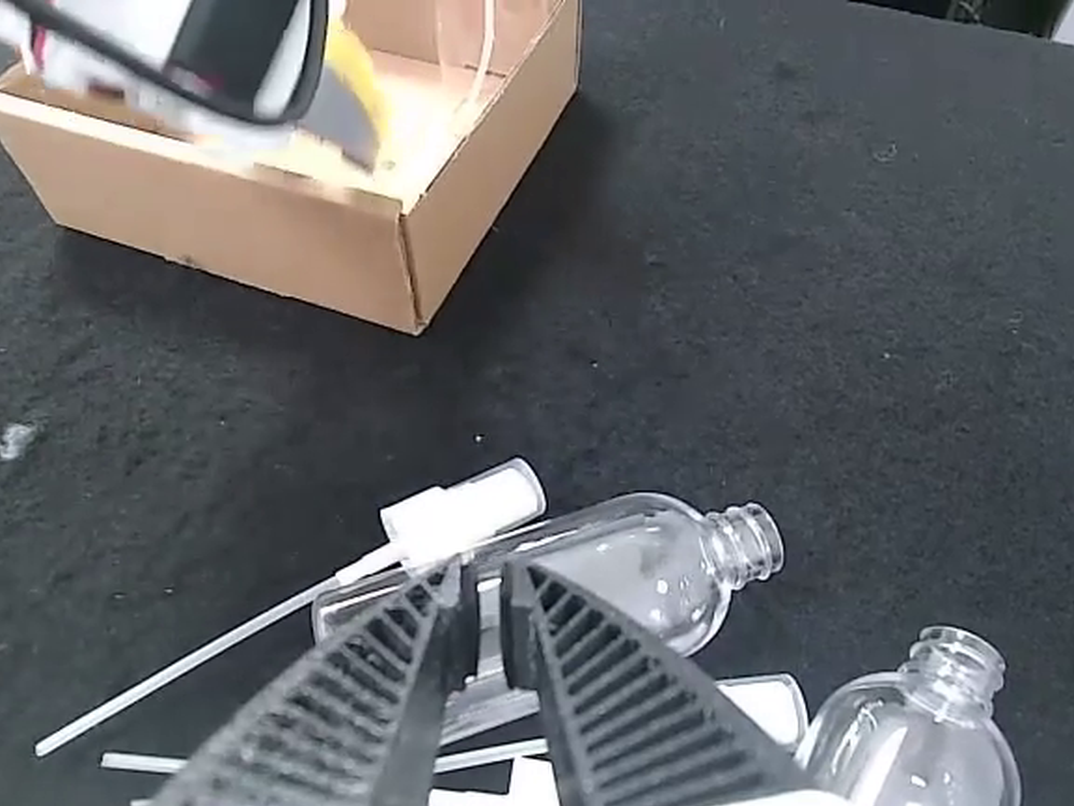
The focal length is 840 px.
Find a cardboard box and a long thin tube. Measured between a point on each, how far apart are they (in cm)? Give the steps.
Cardboard box: at (301, 224), depth ≈ 25.6 cm
Long thin tube: at (280, 611), depth ≈ 22.3 cm
Offset across the image ≈ 11.0 cm
Depth offset = 25.6 − 22.3 = 3.3 cm
Straight-line distance = √(offset across the image² + depth offset²) = √(11.0² + 3.3²) = 11.5 cm
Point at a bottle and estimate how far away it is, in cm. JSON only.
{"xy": [907, 741], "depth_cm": 17.3}
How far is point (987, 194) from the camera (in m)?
0.302
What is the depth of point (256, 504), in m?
0.240
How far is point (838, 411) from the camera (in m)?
0.253
